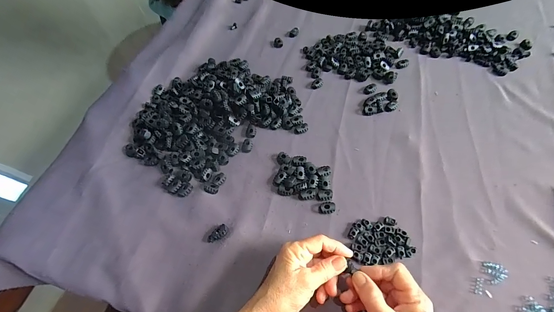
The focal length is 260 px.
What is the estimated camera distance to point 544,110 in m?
0.45

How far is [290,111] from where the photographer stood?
17.89 inches

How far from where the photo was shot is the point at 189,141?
1.375 ft

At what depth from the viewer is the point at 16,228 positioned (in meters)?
0.37

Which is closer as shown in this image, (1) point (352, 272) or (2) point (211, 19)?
(1) point (352, 272)

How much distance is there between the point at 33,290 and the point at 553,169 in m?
1.33

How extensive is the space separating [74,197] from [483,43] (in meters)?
0.77

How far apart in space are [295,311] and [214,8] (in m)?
0.65

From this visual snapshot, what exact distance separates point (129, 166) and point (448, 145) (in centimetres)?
51.2

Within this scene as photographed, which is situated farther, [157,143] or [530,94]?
[530,94]

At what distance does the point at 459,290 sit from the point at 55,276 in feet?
1.71

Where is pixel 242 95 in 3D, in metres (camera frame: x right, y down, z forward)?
(-0.059, -0.103, 0.440)

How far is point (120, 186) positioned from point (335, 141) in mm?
344

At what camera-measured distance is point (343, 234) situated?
355mm

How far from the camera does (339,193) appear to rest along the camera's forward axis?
1.257ft

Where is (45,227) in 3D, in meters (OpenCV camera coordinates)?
(-0.329, 0.102, 0.367)

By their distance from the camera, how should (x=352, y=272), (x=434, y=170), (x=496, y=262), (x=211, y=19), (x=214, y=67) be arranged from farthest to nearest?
1. (x=211, y=19)
2. (x=214, y=67)
3. (x=434, y=170)
4. (x=496, y=262)
5. (x=352, y=272)

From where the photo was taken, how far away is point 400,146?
0.42m

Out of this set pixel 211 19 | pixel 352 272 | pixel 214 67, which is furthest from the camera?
pixel 211 19

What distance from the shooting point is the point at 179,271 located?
33.5cm

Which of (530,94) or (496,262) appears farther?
(530,94)

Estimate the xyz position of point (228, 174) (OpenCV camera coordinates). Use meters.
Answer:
(-0.076, 0.029, 0.408)

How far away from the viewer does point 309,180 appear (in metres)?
0.39
